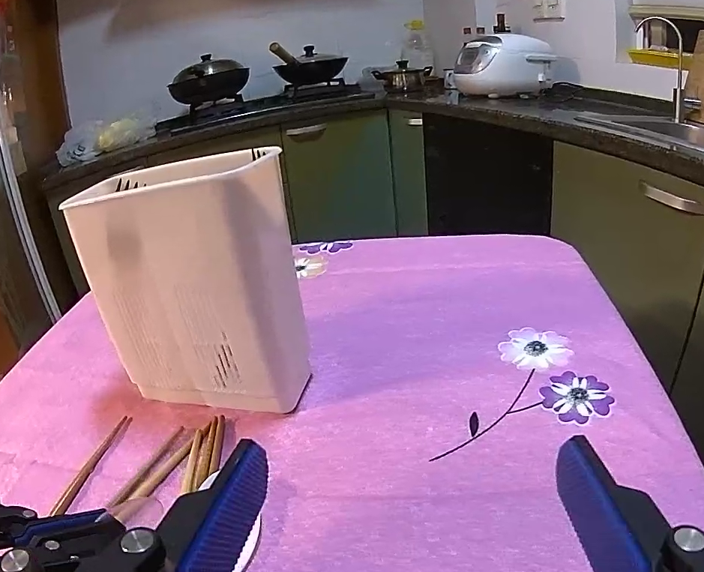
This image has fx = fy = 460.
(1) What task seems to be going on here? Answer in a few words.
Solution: Putting chopsticks into a holder
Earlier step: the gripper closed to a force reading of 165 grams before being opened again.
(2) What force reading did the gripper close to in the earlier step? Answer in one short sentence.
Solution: The gripper closed to a force reading of 165 grams.
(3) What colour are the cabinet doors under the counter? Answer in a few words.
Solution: Dark green
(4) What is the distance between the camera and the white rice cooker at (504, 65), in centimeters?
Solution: roughly 123.8 centimeters
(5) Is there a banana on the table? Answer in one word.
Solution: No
